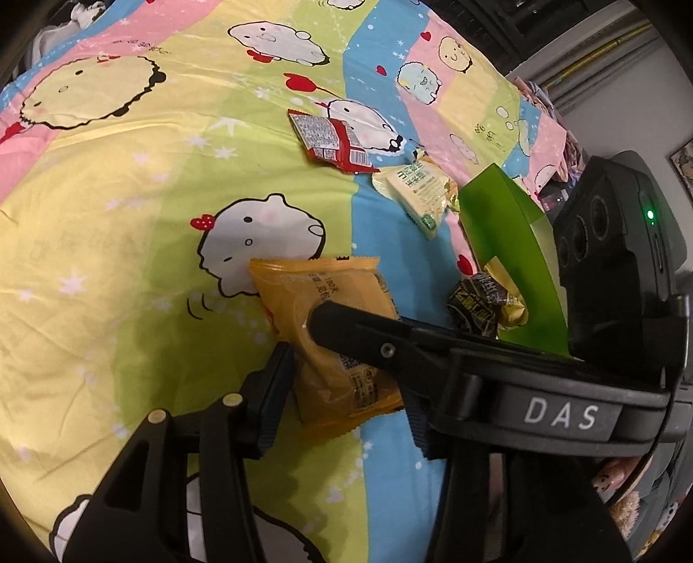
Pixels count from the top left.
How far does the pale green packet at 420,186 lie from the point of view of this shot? 21.6 cm.
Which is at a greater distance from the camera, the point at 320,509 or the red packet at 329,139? The red packet at 329,139.
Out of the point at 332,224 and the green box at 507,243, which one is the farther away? The green box at 507,243.
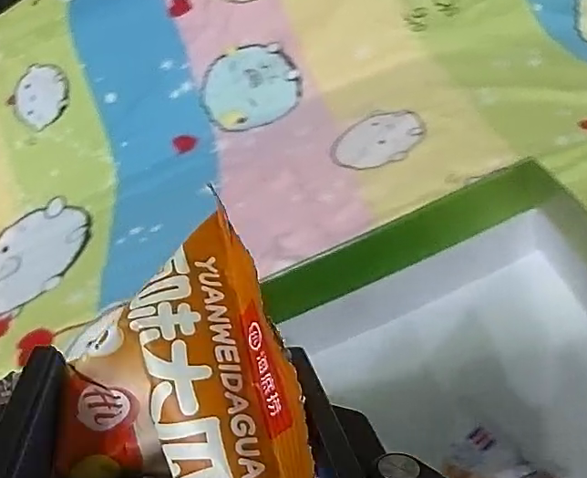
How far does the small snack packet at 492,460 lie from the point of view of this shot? 21.2 cm.
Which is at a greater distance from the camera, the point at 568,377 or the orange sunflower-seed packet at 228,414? The point at 568,377.
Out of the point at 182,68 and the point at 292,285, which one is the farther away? The point at 182,68.
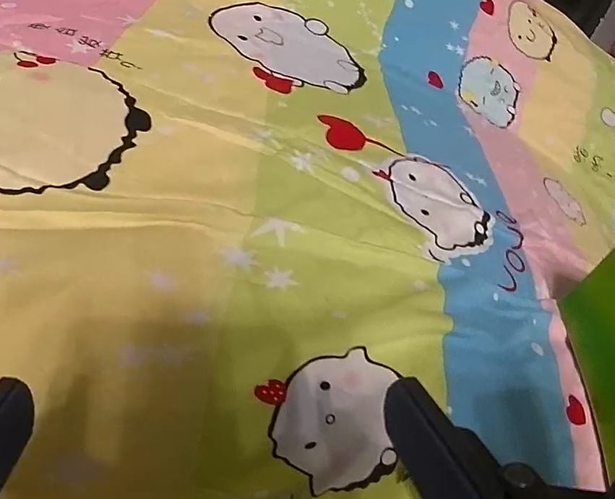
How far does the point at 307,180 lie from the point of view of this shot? 27.1 cm.
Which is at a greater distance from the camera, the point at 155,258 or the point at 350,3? The point at 350,3.
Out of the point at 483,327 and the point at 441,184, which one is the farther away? The point at 441,184.
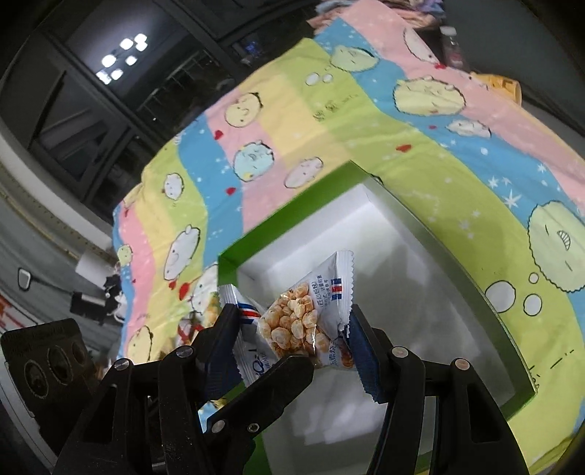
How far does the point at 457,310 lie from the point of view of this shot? 15.1 cm.
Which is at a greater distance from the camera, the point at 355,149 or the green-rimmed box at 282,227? The point at 355,149.
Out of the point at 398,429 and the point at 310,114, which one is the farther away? The point at 310,114.
